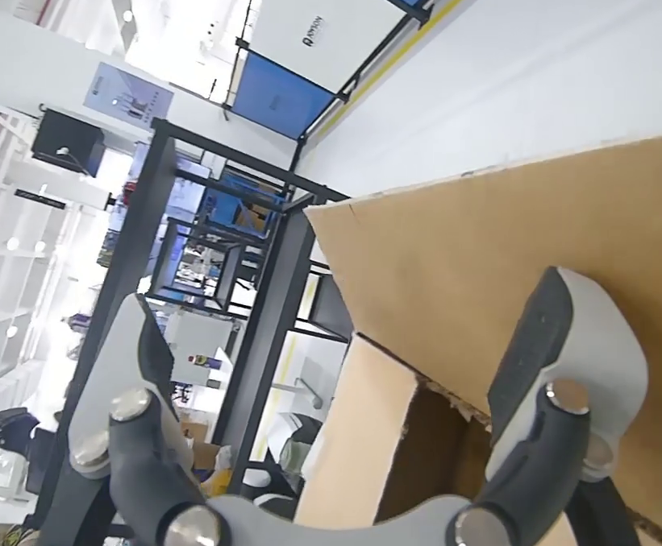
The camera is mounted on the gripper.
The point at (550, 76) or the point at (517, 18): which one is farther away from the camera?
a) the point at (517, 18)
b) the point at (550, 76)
a) the point at (517, 18)
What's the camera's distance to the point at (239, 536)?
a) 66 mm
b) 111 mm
a) 66 mm
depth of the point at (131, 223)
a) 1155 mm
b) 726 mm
b) 726 mm
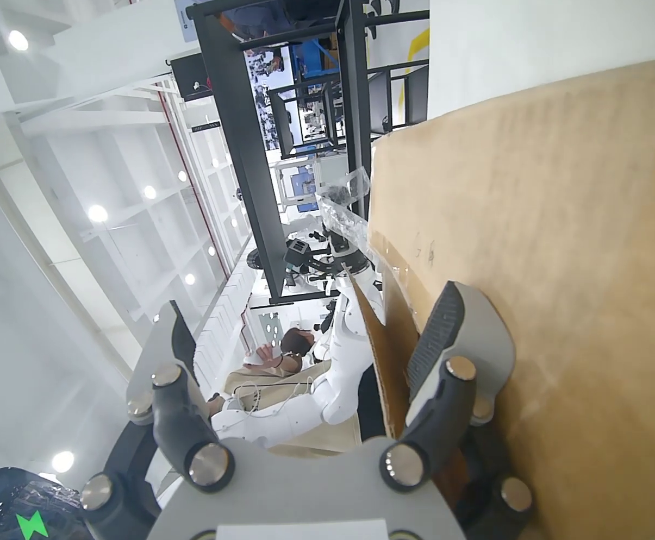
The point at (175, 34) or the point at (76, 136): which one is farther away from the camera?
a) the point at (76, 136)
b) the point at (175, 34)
a) the point at (76, 136)
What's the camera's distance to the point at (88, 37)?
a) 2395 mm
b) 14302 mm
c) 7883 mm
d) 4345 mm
a) 2395 mm
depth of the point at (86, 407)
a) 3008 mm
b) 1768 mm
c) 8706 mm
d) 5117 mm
a) 3008 mm
